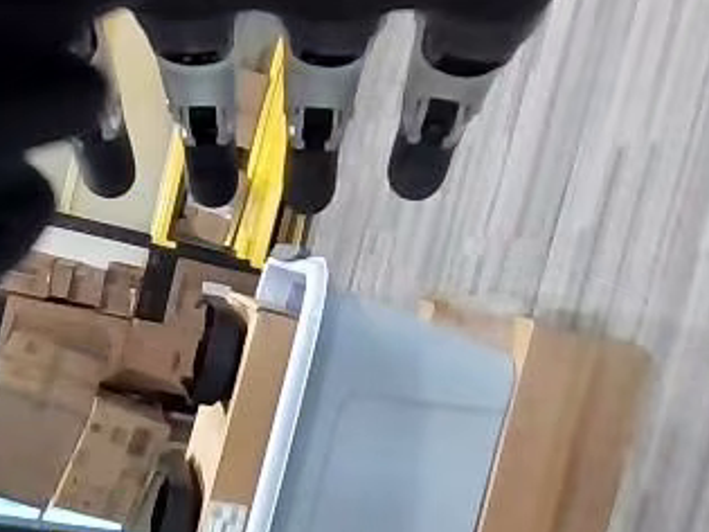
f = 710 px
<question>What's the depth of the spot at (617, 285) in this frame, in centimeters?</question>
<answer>The depth is 102.7 centimeters.</answer>
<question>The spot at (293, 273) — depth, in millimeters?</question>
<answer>That's 832 millimeters.</answer>
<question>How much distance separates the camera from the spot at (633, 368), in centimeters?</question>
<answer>Close to 95.2 centimeters.</answer>
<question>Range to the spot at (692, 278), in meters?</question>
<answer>Its depth is about 0.918 meters.</answer>
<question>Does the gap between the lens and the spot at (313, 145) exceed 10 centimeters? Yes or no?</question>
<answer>Yes</answer>
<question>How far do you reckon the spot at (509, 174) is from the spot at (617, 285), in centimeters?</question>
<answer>roughly 36.7 centimeters</answer>
